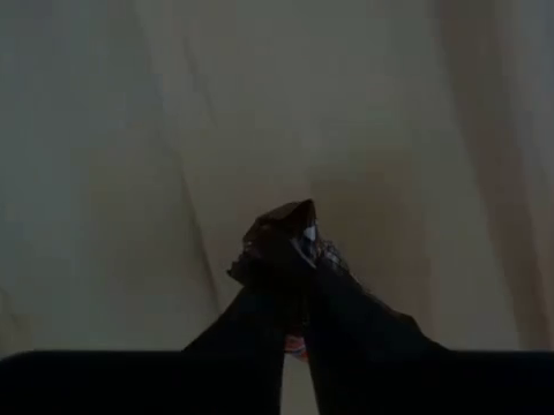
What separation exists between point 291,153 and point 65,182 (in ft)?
0.285

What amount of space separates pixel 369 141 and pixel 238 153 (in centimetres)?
5.3

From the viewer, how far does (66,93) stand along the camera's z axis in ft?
0.441

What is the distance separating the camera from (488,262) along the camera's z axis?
165 millimetres

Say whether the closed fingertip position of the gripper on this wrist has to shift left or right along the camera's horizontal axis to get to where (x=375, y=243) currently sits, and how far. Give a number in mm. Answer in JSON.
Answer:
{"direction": "right", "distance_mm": 35}

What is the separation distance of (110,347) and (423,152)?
0.487ft

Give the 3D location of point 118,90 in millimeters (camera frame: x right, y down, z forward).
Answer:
(-59, -44, 137)

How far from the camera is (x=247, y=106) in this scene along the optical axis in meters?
0.145

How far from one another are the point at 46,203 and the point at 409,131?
0.473ft

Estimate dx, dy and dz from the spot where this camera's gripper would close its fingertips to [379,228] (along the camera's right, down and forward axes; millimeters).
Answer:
(37, -11, 47)

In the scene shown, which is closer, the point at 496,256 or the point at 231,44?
the point at 231,44

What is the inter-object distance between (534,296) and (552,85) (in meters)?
0.091

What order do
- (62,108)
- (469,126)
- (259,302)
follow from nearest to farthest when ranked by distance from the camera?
(259,302) < (62,108) < (469,126)

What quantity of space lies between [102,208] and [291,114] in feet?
0.266

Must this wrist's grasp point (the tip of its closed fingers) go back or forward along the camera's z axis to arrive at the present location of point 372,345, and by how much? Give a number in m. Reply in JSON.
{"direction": "back", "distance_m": 0.049}

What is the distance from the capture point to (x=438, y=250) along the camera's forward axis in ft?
0.529

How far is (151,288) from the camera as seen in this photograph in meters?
0.145

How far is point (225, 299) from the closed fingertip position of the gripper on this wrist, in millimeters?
51

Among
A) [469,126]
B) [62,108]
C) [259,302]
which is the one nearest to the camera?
[259,302]

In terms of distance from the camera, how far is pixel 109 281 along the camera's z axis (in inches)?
5.62

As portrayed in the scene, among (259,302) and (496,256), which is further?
(496,256)

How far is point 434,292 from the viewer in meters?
0.163

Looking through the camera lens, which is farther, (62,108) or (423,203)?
(423,203)

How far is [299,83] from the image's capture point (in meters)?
0.147

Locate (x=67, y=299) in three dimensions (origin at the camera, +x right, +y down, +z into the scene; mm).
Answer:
(-81, 36, 141)

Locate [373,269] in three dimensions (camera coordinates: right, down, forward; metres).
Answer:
(0.040, 0.026, 0.158)

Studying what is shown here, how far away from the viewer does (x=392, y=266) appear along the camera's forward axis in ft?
0.522
